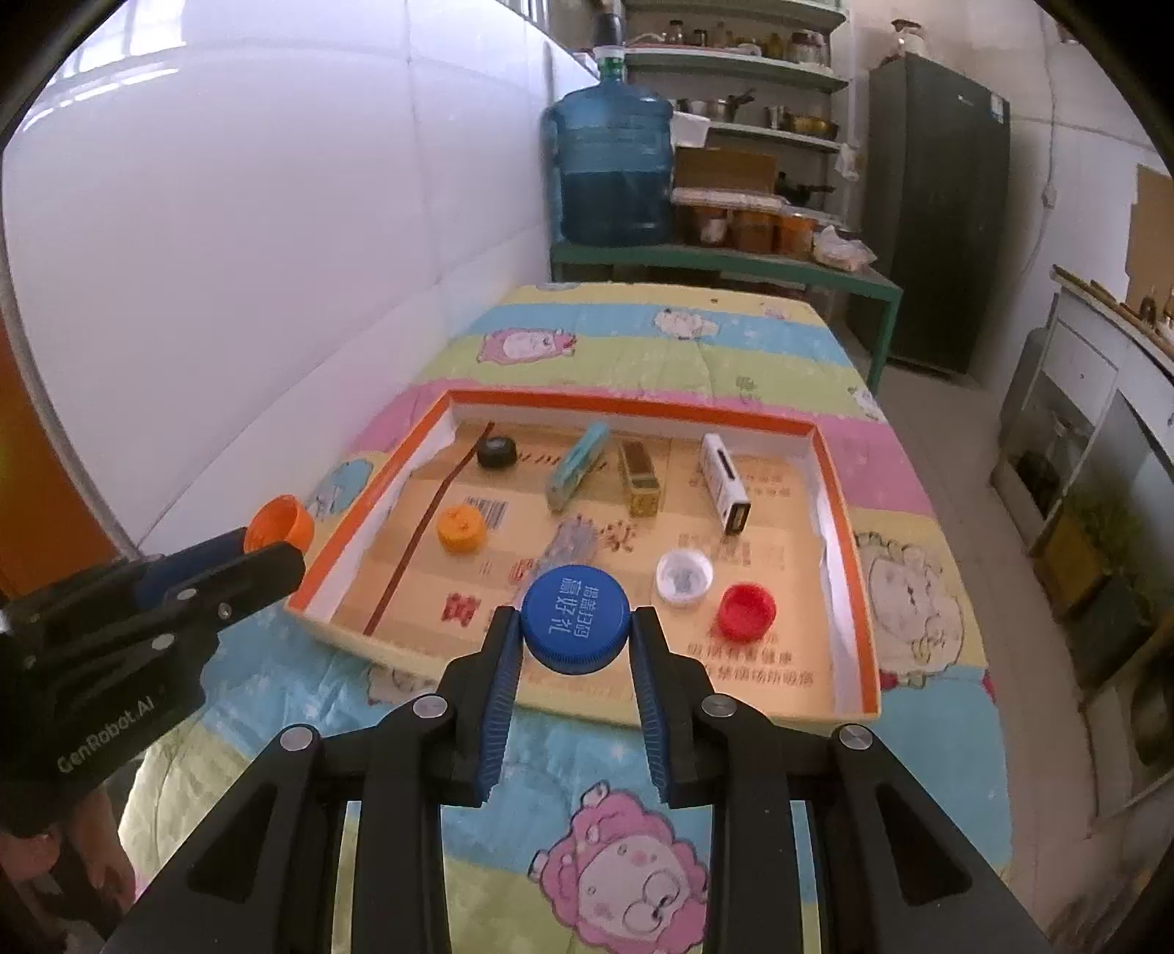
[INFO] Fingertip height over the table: 9.1 centimetres.
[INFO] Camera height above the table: 20.6 centimetres.
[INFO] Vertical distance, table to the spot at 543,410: 1.9 centimetres.
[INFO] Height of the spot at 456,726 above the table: 12.5 centimetres.
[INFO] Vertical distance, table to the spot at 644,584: 0.0 centimetres.
